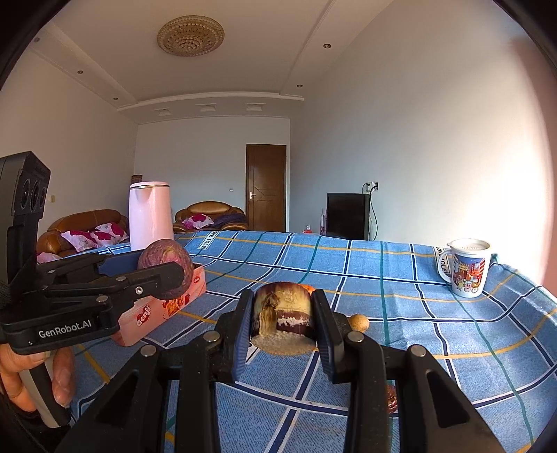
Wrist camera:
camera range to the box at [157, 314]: 23.5 cm.
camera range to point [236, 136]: 415.0 cm.
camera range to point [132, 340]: 18.8 cm.
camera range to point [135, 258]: 15.6 cm.
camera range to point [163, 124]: 369.3 cm.
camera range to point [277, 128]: 431.9 cm.
